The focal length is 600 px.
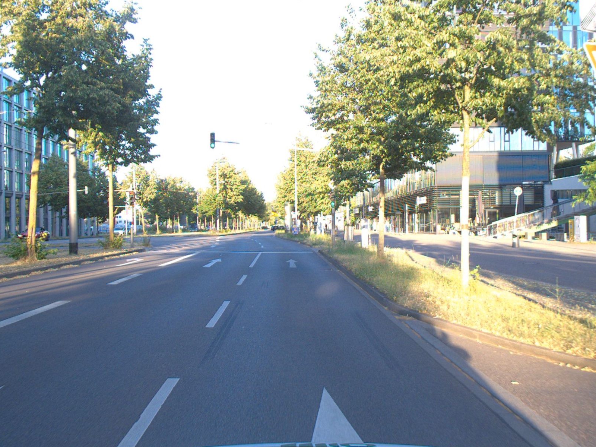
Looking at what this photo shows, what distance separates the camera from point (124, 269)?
1895cm

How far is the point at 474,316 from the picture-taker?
8642 mm

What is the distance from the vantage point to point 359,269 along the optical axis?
16.8 meters

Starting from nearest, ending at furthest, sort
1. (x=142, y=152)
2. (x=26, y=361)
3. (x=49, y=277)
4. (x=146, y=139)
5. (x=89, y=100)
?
(x=26, y=361)
(x=49, y=277)
(x=89, y=100)
(x=146, y=139)
(x=142, y=152)

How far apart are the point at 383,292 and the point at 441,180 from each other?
54.4 m

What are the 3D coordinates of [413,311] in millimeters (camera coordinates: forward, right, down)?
(9894, 1900, 1381)

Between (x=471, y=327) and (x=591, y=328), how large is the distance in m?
1.50

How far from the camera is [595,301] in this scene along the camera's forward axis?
1147cm

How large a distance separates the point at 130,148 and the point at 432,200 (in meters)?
41.0

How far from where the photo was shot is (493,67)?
11387 mm

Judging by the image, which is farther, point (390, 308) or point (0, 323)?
point (390, 308)

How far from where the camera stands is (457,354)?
275 inches

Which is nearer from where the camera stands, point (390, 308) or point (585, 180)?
point (390, 308)

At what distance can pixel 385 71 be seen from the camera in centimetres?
1020

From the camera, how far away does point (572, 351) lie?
6.64 m

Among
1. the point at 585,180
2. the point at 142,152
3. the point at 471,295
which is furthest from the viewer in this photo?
the point at 585,180

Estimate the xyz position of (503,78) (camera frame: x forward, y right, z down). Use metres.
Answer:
(10.48, 3.58, -2.40)

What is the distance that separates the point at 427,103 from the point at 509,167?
184ft

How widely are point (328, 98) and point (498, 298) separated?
34.7ft

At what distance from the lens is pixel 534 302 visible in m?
10.5

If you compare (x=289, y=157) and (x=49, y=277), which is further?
(x=289, y=157)

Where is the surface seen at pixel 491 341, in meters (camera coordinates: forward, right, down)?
(7.65, 2.46, 1.43)

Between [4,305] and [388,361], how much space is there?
7513 mm
